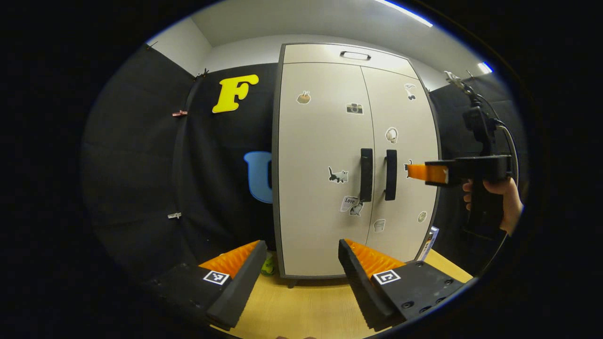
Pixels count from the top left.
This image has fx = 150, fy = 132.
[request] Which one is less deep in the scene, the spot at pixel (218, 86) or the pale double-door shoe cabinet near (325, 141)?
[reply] the pale double-door shoe cabinet near (325, 141)
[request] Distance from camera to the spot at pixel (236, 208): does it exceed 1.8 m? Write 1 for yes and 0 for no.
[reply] 0
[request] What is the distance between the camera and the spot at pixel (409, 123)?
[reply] about 0.355 m
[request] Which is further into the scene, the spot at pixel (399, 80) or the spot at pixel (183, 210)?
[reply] the spot at pixel (183, 210)
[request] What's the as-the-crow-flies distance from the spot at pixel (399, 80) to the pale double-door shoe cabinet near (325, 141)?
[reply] about 0.392 m
